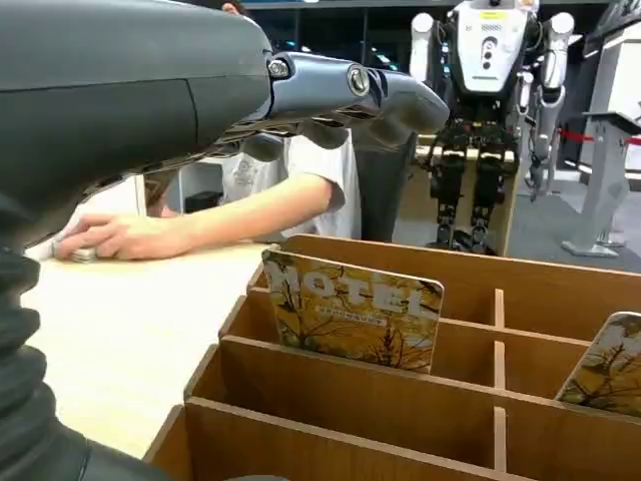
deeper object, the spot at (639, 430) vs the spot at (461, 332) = The spot at (461, 332)
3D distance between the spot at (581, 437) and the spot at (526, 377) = 2.6 centimetres
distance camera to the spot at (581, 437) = 12.0 centimetres
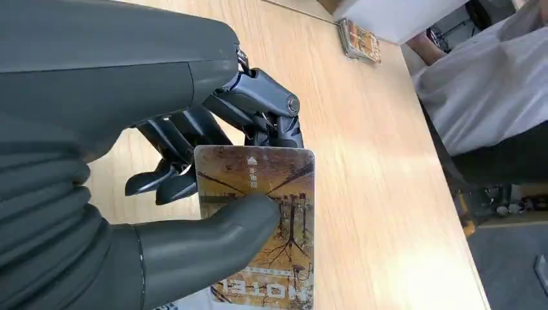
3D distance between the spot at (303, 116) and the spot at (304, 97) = 3.2 centimetres
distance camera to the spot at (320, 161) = 38.1 centimetres
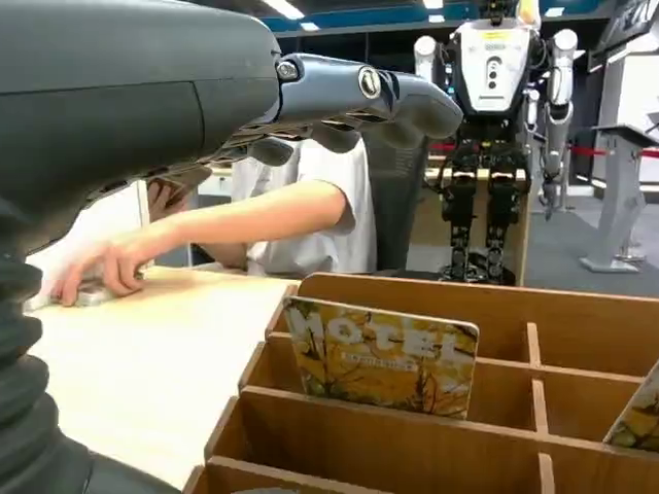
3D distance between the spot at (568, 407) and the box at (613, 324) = 3.7 centimetres
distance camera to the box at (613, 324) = 15.3 centimetres
